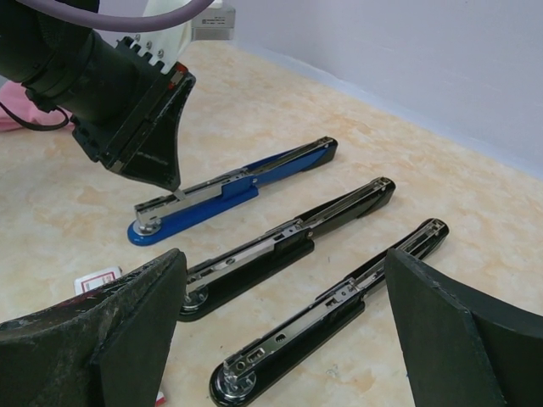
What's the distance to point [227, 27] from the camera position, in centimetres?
29.0 centimetres
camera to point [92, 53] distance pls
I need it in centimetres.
24.4 centimetres
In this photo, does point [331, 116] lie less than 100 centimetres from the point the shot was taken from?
Yep
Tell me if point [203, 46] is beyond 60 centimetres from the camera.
Yep
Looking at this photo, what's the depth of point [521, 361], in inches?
2.3 inches
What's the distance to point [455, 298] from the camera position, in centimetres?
8.9 centimetres
